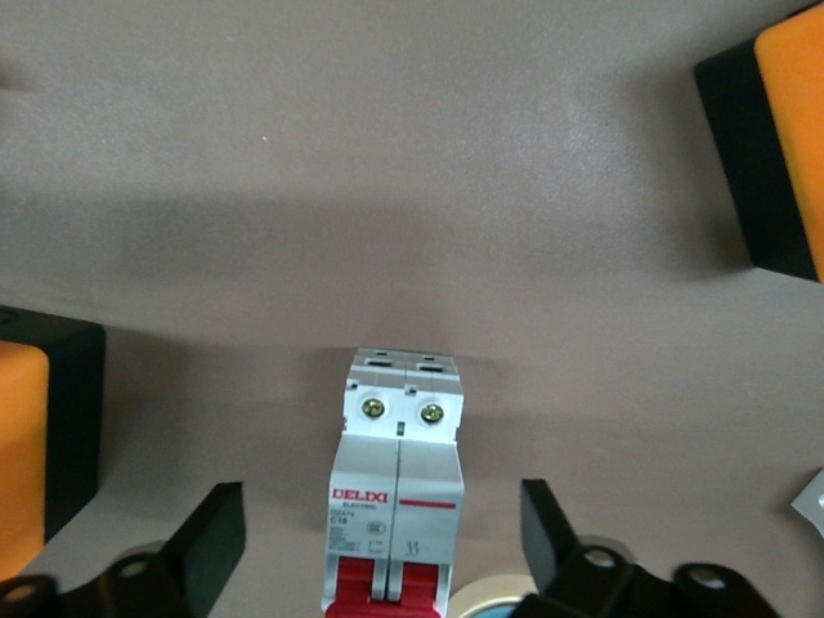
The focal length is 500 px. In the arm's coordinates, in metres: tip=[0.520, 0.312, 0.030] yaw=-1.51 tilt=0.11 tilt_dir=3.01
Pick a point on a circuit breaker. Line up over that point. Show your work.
Circuit breaker: at (394, 483)
Spot straight below the gripper: (382, 492)
Offset right in the image ~ 0.006 m
Offset up in the image ~ 0.020 m
Image right, in the arm's axes = (cos(yaw), sin(yaw)) = (cos(-1.51), sin(-1.51)) = (0.061, -0.998)
Image up, in the arm's axes = (-sin(yaw), cos(yaw)) = (0.998, 0.061)
Move = offset right * image right + offset up * image up = 0.006 * (0.061, -0.998) + 0.020 * (0.998, 0.061) = (0.020, -0.005) m
New position = tip + move = (0.520, 0.312) + (0.020, -0.005) = (0.540, 0.307) m
Distance to move = sqrt(0.020**2 + (-0.005)**2) = 0.021 m
Lined up already (within 0.02 m)? 0.021 >= 0.02, so no
